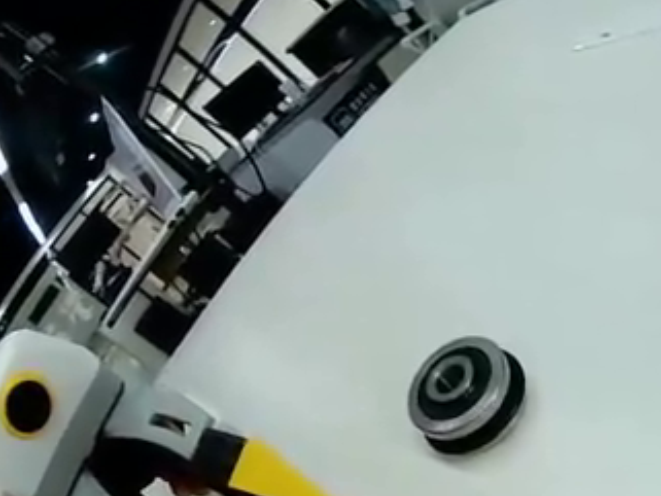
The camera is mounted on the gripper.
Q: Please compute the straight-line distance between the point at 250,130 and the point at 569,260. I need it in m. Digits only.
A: 2.70
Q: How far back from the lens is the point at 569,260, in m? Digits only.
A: 0.17
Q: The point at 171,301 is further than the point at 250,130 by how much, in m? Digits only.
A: 1.19
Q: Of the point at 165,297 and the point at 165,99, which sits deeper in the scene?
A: point at 165,99
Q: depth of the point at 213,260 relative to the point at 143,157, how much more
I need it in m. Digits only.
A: 2.93
